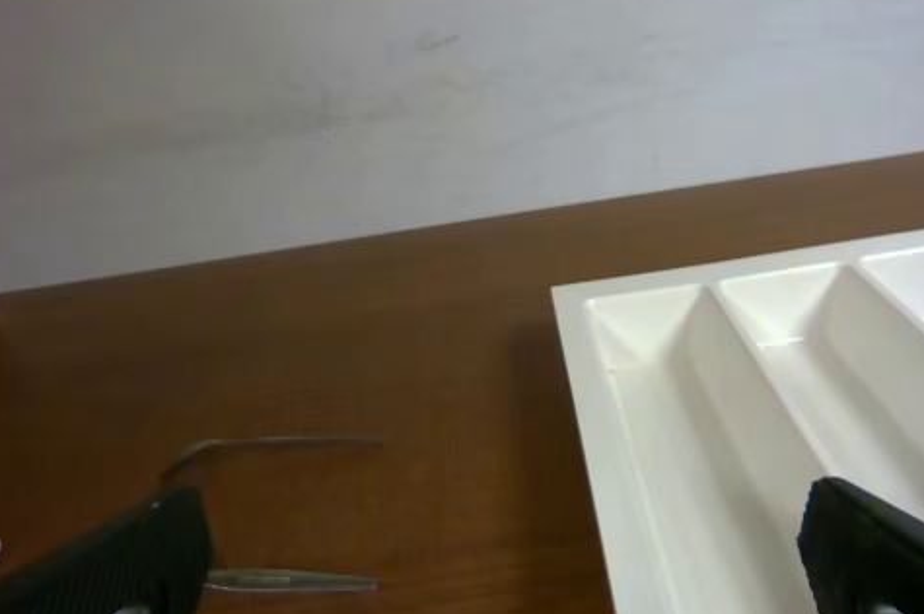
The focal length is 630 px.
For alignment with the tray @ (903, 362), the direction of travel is right.
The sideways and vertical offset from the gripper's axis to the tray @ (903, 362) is 20 centimeters right and 10 centimeters down.
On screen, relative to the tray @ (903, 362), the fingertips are lower.
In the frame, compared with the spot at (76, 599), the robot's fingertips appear higher.
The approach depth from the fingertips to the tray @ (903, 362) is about 20 centimeters.
